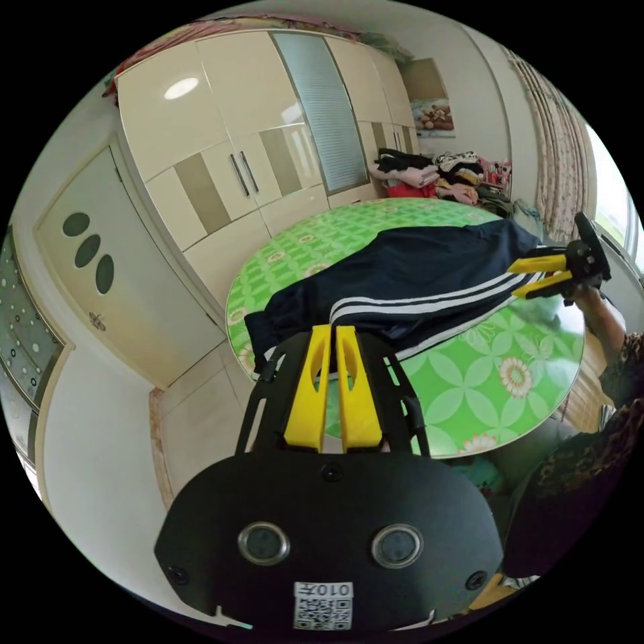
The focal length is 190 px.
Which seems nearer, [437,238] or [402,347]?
[402,347]

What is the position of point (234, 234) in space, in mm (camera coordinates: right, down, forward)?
(-545, -573, 989)

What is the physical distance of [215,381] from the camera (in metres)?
1.63

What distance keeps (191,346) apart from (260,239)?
1.45 metres

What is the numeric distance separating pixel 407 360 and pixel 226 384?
5.630 ft

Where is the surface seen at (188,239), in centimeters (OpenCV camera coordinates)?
(-76.6, -50.2, 83.2)

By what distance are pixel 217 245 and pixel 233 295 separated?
0.61m

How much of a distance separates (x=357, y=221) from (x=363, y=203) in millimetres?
368

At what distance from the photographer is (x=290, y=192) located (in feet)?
3.49

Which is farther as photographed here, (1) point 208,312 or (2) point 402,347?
(1) point 208,312

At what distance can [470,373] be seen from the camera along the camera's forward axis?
0.25m

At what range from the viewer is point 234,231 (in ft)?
3.21

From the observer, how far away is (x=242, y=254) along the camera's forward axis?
1082 millimetres

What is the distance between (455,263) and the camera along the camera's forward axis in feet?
1.30

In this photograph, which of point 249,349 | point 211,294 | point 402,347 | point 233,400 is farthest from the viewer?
point 233,400

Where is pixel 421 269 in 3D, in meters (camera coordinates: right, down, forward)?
(0.241, -0.145, 0.412)

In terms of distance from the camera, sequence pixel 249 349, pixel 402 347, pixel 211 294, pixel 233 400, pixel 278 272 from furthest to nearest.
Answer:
pixel 233 400
pixel 211 294
pixel 278 272
pixel 249 349
pixel 402 347

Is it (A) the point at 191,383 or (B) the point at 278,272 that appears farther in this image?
(A) the point at 191,383

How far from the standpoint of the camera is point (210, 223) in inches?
34.15

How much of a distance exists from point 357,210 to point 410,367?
0.95 m

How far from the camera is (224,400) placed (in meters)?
1.47

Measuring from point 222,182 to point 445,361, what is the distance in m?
1.29

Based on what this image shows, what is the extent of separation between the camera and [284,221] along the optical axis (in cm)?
115.0
